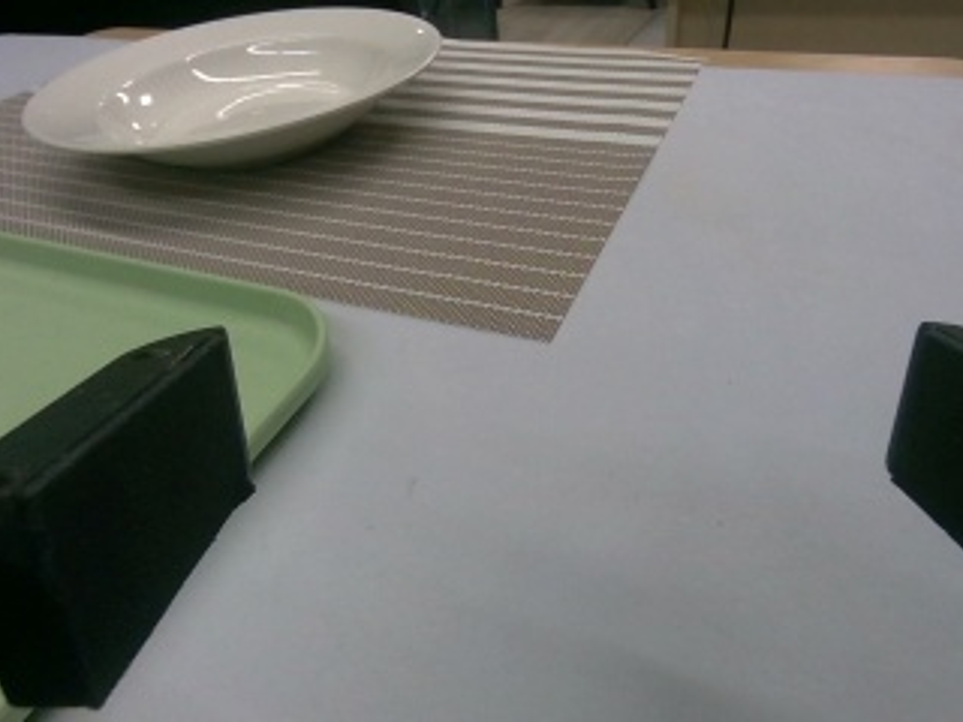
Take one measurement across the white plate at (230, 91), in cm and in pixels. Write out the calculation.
True size ≈ 19.4 cm
Edges: (31, 133), (435, 53)
Size in pixels = sqrt((435 - 31)^2 + (133 - 53)^2) = 412 px
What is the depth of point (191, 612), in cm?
15.1
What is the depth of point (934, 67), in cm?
42.1
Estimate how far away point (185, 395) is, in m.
0.08
